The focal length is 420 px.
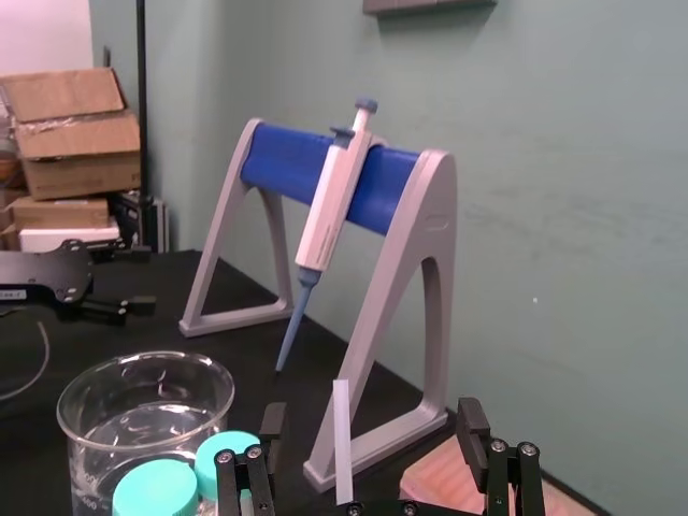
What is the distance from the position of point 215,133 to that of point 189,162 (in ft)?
0.727

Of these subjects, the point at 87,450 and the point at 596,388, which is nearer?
the point at 87,450

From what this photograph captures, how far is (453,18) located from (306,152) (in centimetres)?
45.7

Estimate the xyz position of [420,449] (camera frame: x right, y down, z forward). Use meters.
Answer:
(0.068, 0.174, 0.397)

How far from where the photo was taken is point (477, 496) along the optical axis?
0.962 ft

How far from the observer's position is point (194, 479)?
18.9cm

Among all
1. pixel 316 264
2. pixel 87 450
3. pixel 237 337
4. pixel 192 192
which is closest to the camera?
pixel 87 450

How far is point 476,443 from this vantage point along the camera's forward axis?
0.506ft

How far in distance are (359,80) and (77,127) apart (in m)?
1.241

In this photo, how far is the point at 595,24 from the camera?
55.2 cm

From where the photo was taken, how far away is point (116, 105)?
5.285 feet

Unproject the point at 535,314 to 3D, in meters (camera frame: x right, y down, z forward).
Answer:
(0.293, 0.077, 0.658)

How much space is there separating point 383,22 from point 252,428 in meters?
0.750

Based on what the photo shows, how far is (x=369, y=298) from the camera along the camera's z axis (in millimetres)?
323

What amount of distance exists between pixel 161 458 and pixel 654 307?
59.4 centimetres

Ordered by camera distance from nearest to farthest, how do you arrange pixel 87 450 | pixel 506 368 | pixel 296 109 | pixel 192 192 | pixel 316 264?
pixel 87 450
pixel 316 264
pixel 506 368
pixel 296 109
pixel 192 192

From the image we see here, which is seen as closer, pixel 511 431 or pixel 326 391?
pixel 326 391

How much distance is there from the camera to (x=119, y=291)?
631 millimetres

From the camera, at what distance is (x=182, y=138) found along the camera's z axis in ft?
4.999

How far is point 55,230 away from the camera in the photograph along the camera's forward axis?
1.572 metres

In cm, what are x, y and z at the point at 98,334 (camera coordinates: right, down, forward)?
(-30.6, 8.6, 51.4)

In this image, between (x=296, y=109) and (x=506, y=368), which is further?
(x=296, y=109)

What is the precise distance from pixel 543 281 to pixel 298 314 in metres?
0.439
